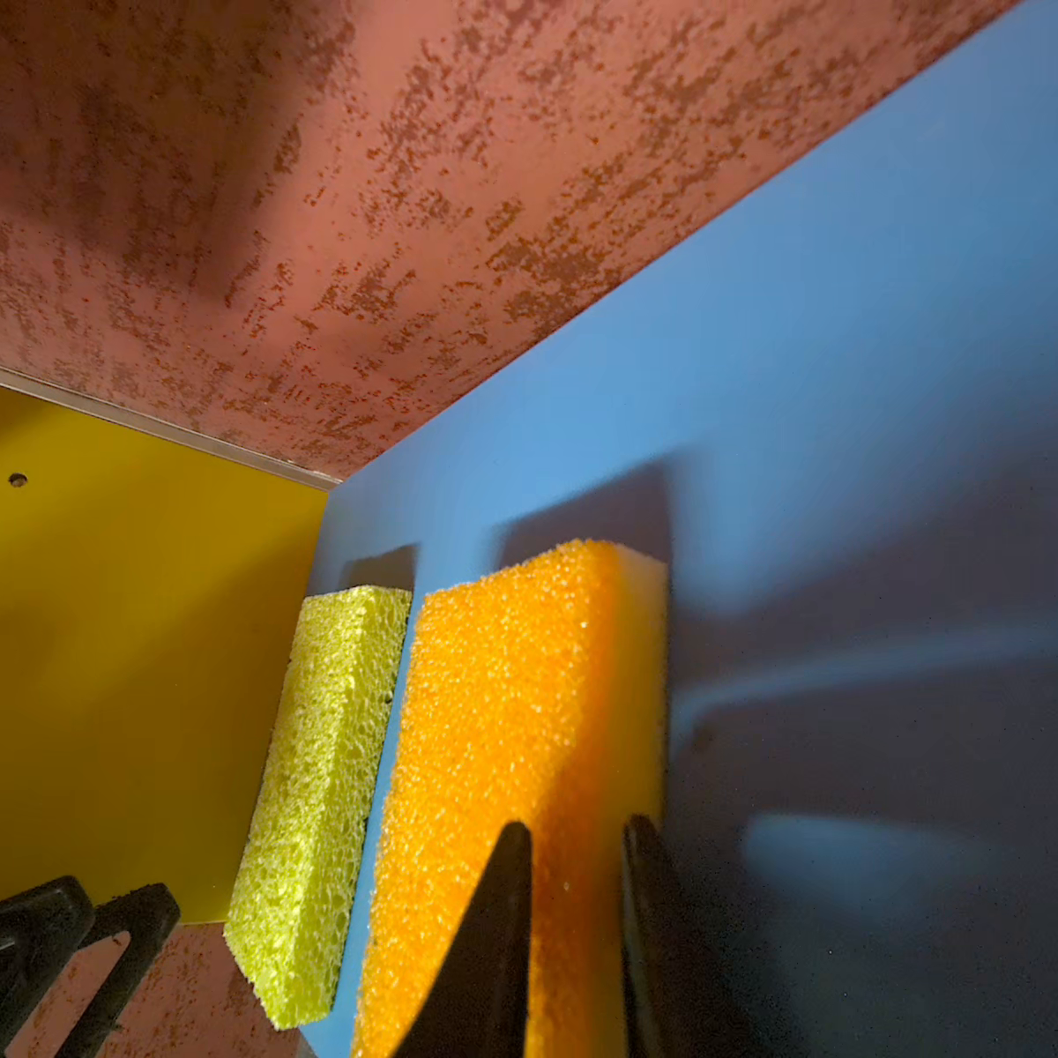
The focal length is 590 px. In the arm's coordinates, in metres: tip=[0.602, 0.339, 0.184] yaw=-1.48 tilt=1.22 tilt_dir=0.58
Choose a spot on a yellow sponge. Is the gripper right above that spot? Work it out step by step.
Yellow sponge: pixel (534, 703)
Going straight down, the gripper lands at: (569, 856)
Gap right in the picture ~ -0.004 m
Gap up in the picture ~ 0.023 m
Picture right, in the arm's axes = (cos(yaw), sin(yaw)) = (cos(-1.48), sin(-1.48)) = (0.091, -0.996)
Picture up, in the arm's axes = (-sin(yaw), cos(yaw)) = (0.996, 0.091)
Move = gap right * picture right + gap up * picture up = -0.004 * (0.091, -0.996) + 0.023 * (0.996, 0.091) = (0.023, 0.006) m
New position = tip + move = (0.602, 0.339) + (0.023, 0.006) = (0.625, 0.345) m
Distance to move = sqrt(0.023**2 + 0.006**2) = 0.024 m
Lined up (within 0.02 m)? 0.024 >= 0.02, so no
